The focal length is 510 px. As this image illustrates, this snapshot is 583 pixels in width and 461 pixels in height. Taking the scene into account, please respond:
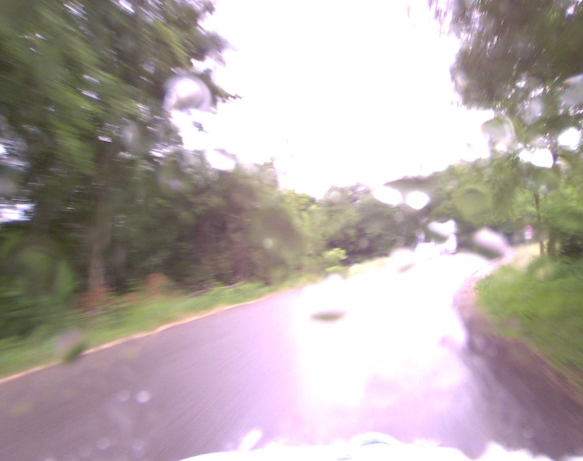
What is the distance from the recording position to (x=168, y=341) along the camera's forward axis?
8755 mm

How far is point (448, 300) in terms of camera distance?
1453cm

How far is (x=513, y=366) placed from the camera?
6706mm

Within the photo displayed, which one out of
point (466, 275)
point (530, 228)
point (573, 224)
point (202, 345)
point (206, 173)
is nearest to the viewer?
point (202, 345)

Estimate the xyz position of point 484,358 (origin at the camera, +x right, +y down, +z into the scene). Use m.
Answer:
(2.79, 1.82, 7.04)

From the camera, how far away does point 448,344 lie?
8.16 m

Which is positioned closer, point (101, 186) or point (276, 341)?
point (276, 341)

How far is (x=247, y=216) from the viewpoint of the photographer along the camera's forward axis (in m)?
25.5

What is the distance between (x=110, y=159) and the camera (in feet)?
62.9

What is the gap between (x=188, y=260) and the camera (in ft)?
92.7

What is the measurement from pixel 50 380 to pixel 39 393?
0.48m

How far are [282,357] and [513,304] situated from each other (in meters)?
7.09

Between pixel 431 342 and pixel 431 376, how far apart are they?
2170mm

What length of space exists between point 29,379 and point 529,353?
7077 millimetres

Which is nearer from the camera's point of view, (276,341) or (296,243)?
(276,341)

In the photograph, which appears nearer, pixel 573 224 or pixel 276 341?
pixel 276 341

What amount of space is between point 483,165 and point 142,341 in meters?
16.5

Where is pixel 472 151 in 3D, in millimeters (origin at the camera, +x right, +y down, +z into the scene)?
(7096, -3044, 19438)

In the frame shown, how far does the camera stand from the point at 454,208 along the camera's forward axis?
2780 inches

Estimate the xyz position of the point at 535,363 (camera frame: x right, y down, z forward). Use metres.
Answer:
(3.56, 1.91, 7.04)

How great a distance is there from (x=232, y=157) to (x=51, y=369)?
19.3 meters

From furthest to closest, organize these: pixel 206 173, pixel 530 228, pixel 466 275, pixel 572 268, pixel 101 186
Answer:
1. pixel 530 228
2. pixel 206 173
3. pixel 466 275
4. pixel 101 186
5. pixel 572 268

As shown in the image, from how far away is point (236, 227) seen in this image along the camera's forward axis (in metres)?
25.9
